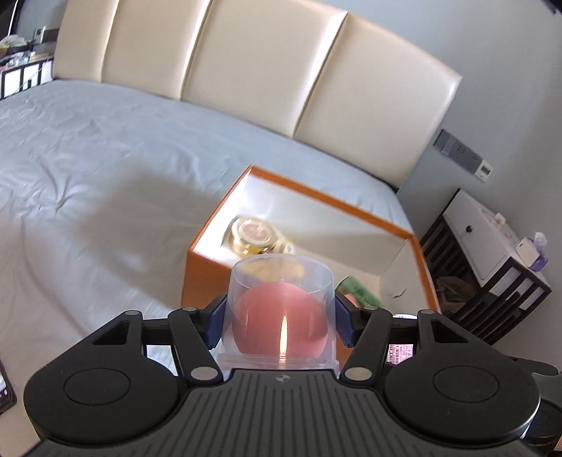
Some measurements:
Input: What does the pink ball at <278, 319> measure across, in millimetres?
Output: 43
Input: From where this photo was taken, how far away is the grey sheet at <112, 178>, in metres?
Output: 0.427
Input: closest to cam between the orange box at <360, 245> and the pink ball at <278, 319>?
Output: pink ball
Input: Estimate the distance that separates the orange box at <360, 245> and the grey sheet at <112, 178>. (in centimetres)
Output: 48.3
